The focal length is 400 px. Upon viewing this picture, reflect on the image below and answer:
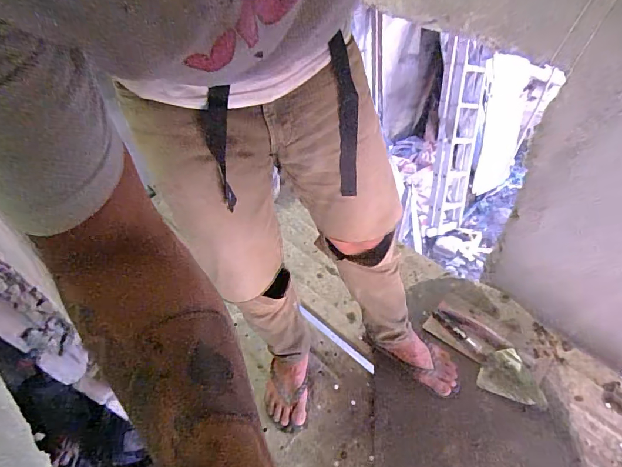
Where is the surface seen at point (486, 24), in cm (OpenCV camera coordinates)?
(35.7, -42.5, 82.1)

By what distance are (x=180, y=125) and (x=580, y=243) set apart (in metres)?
0.90

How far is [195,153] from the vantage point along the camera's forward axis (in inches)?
21.38

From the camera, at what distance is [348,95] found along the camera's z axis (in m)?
0.59

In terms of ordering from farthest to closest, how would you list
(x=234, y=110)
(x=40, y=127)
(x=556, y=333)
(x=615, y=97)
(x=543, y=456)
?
(x=556, y=333) > (x=543, y=456) > (x=615, y=97) > (x=234, y=110) > (x=40, y=127)

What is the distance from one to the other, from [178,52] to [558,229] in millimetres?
971

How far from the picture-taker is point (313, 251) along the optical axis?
151.6 centimetres

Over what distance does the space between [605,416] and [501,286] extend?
41.7 cm

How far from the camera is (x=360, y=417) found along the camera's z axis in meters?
1.10

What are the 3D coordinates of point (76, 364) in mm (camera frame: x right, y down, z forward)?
(-734, 410, 1256)

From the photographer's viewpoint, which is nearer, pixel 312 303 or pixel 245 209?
pixel 245 209

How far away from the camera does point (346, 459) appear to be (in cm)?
103.0

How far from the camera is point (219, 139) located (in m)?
0.53

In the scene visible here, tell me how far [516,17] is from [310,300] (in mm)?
956

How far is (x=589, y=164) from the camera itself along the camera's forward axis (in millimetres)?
857

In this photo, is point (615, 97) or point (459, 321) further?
point (459, 321)

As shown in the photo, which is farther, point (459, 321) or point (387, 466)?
point (459, 321)

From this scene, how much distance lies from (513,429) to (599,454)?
202 millimetres

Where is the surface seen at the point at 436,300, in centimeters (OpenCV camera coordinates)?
(39.9, 21.2, 128.5)

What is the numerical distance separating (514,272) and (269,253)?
2.641 feet

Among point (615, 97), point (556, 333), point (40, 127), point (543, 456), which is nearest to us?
point (40, 127)

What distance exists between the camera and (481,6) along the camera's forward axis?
2.663 feet

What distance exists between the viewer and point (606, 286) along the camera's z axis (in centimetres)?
97.5
